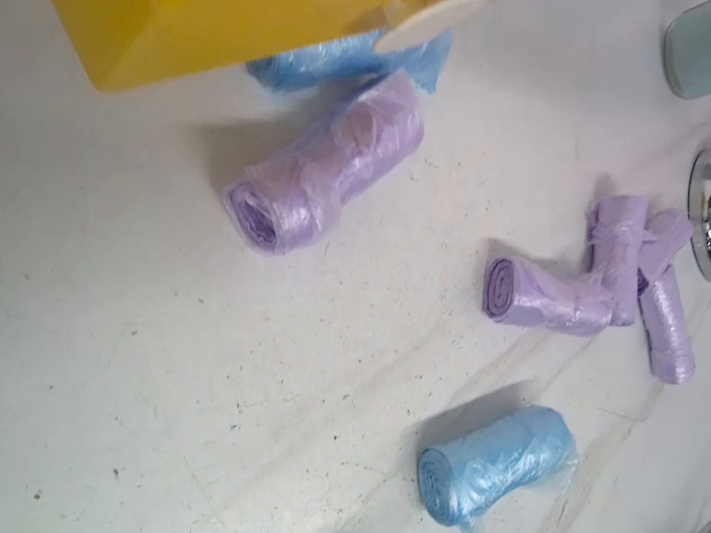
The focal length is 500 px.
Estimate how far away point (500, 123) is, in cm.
34.2
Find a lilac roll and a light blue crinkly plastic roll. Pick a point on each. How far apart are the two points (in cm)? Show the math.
Lilac roll: pixel (289, 195), depth: about 20.2 cm
Light blue crinkly plastic roll: pixel (520, 450), depth: about 29.9 cm
Difference across the image: about 17.0 cm
Depth difference = 29.9 - 20.2 = 9.7 cm
Distance = sqrt(difference across the image^2 + depth difference^2) = sqrt(17.0^2 + 9.7^2) = 19.6 cm
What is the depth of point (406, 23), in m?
0.15
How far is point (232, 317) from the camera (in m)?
0.22
